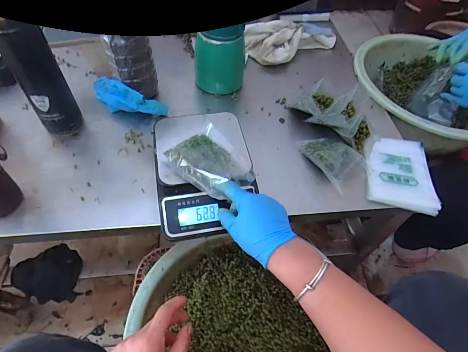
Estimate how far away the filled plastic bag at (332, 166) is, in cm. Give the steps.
Edge pixels: (299, 143), (345, 191)
Actual span ~ 11.6 cm
Apparent span = sqrt((345 - 299)**2 + (191 - 143)**2) = 66 px
Focal length ~ 300 px
Depth = focal length * actual span / apparent span = 300 * 11.6 / 66 = 52.7 cm
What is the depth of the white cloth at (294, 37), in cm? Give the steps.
Edge pixels: (245, 48), (335, 35)
Actual span ~ 23.1 cm
Apparent span = sqrt((335 - 245)**2 + (48 - 35)**2) = 91 px
Depth = focal length * actual span / apparent span = 300 * 23.1 / 91 = 76.2 cm
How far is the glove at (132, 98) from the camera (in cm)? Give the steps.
Edge pixels: (96, 80), (165, 116)
Actual span ~ 15.4 cm
Apparent span = sqrt((165 - 96)**2 + (116 - 80)**2) = 78 px
Depth = focal length * actual span / apparent span = 300 * 15.4 / 78 = 59.2 cm
